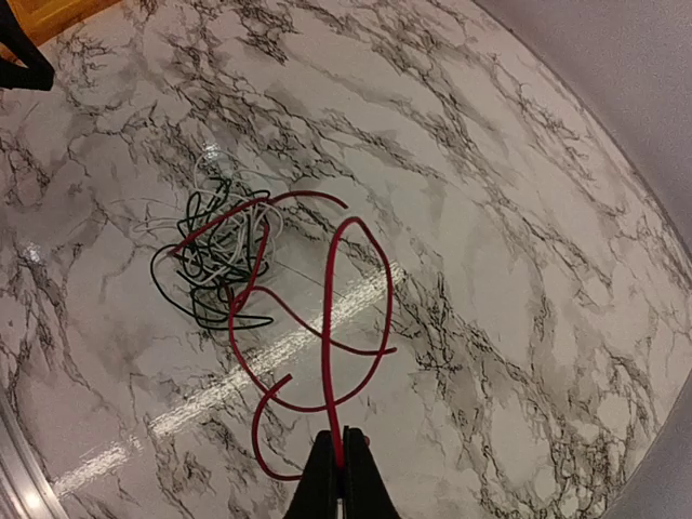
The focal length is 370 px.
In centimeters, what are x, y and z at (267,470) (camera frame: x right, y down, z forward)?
(-4.9, 15.0, 23.0)

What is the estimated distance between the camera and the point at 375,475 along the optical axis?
7.0 centimetres

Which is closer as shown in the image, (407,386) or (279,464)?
(279,464)

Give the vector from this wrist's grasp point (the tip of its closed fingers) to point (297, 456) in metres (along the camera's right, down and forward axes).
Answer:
(-0.029, 0.088, 0.142)

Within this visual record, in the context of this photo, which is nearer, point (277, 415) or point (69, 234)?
point (277, 415)

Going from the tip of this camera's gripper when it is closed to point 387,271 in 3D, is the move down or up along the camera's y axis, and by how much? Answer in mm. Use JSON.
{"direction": "up", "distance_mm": 40}

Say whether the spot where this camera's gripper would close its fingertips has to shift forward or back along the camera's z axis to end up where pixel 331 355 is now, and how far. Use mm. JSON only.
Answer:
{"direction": "forward", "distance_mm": 168}

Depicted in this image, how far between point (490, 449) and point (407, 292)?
0.145 metres

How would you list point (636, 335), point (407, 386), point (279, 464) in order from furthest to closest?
point (636, 335) > point (407, 386) > point (279, 464)

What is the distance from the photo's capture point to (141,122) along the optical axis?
0.999 ft

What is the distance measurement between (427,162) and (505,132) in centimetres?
10.9

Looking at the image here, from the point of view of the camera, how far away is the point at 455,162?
32.8 cm

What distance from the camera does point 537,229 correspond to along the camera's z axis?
12.48 inches

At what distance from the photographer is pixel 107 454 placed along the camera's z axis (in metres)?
0.216

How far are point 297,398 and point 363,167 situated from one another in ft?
0.638

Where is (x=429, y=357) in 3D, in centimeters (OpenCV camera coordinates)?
(7.0, 7.6, 26.9)

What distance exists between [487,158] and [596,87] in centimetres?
24.2

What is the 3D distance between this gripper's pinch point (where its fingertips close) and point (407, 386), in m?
0.180

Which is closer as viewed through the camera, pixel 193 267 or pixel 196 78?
pixel 193 267

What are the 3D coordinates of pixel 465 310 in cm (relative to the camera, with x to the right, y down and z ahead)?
(10.2, 4.3, 28.4)

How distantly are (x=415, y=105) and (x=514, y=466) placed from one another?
1.120ft

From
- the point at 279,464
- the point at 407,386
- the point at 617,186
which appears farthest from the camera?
the point at 617,186

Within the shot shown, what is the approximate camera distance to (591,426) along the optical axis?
0.862ft

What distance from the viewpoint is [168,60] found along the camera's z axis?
0.333 meters

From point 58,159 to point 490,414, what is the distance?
0.448 metres

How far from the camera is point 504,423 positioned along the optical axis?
0.846ft

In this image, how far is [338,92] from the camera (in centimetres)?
33.8
